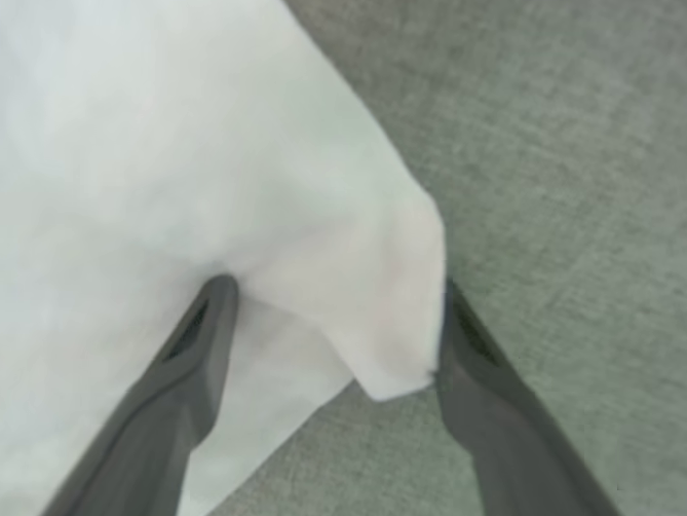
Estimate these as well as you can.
**Question:** Need depth of point (627, 469) from the camera.
A. 17 cm
B. 26 cm
C. 10 cm
**Answer:** C

**Question:** What is the depth value of point (620, 205)?
A. 17 cm
B. 4 cm
C. 9 cm
**Answer:** C

**Question:** In the actual world, point (685, 331) is how far from point (684, 126)?
**Answer:** 4 cm

**Question:** Distance, point (627, 469) to point (659, 289)?
A. 7 cm
B. 4 cm
C. 11 cm
D. 18 cm
**Answer:** B

